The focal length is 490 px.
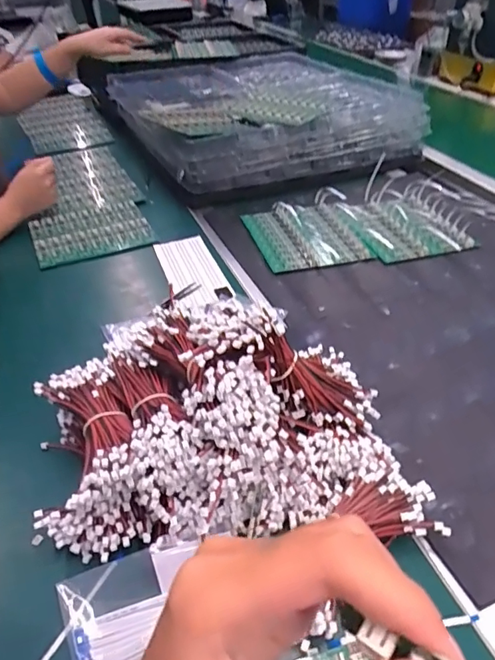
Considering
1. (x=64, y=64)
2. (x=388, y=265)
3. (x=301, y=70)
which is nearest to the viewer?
(x=388, y=265)

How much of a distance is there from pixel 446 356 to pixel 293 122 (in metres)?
0.52

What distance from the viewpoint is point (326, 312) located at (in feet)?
2.19

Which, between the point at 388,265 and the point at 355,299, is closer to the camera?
the point at 355,299

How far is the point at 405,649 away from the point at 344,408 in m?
0.34

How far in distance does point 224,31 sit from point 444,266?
3.749 feet

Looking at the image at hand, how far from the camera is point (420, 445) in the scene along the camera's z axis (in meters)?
0.50

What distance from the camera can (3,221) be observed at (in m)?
0.84

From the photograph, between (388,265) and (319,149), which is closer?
(388,265)

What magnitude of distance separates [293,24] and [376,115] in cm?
178.1

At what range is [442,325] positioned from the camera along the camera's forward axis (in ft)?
2.08

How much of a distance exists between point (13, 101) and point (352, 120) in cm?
80.4

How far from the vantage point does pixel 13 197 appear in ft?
2.72

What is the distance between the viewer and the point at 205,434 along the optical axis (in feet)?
1.27

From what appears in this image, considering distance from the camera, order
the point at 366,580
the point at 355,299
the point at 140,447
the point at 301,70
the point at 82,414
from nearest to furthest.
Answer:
the point at 366,580
the point at 140,447
the point at 82,414
the point at 355,299
the point at 301,70

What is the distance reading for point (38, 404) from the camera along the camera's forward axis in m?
0.73

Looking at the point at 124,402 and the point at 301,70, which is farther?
the point at 301,70

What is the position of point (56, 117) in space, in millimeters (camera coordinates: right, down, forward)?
(-513, -570, 1303)

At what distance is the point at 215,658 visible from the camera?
128mm

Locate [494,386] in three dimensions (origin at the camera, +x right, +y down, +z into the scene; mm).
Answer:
(282, 64, 556)

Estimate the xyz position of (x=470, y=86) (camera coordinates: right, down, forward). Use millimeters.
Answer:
(653, -712, 1421)

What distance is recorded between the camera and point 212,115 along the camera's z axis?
0.96 metres

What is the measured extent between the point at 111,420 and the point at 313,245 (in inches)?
16.98
